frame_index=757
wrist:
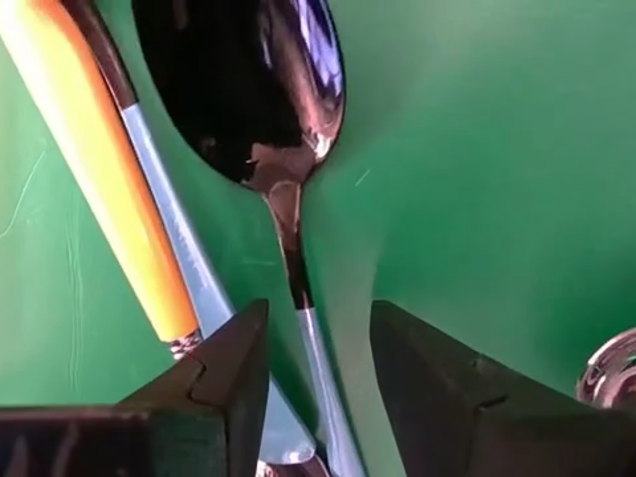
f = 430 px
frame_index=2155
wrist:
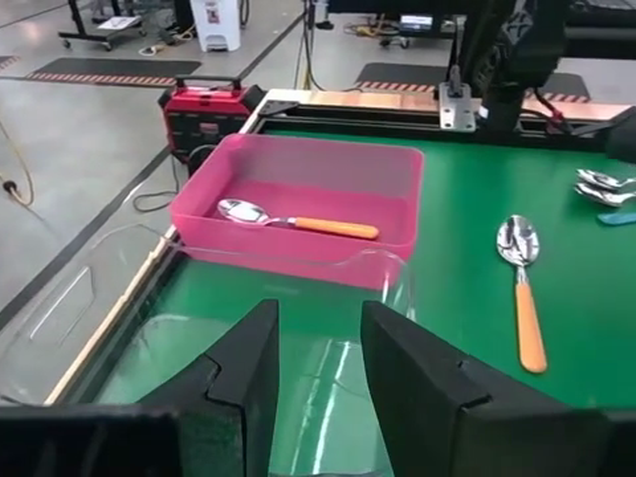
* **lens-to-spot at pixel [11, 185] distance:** 212.5 centimeters
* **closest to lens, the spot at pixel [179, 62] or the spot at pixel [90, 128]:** the spot at pixel [90, 128]
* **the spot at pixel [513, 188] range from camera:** 56.7 centimeters
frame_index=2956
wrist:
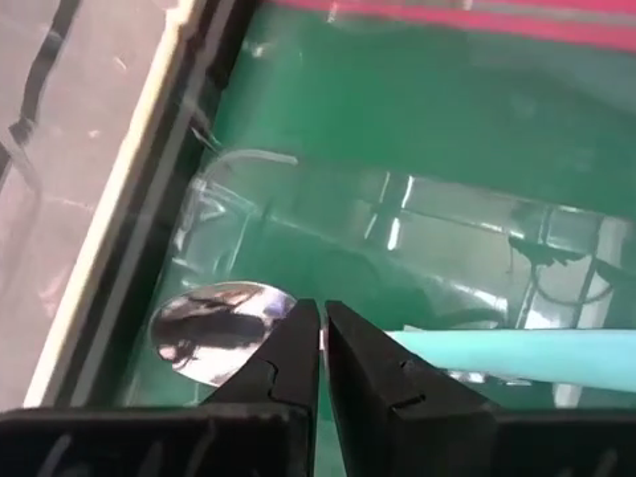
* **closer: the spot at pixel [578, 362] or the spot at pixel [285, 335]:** the spot at pixel [285, 335]
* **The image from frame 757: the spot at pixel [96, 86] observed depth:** 9.6 centimeters
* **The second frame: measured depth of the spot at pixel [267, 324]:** 8.8 centimeters
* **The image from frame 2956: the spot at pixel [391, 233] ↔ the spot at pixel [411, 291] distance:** 2.2 centimeters
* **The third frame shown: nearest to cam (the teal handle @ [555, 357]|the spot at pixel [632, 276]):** the teal handle @ [555, 357]
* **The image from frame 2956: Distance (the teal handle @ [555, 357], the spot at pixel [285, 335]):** 8.3 centimeters
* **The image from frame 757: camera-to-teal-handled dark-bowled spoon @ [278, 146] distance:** 9.7 centimeters
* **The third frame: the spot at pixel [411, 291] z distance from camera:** 15.2 centimeters
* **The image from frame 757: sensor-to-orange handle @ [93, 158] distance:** 10.0 centimeters
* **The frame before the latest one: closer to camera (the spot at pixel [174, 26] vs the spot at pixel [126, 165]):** the spot at pixel [126, 165]
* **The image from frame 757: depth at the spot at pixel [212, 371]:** 6.7 centimeters
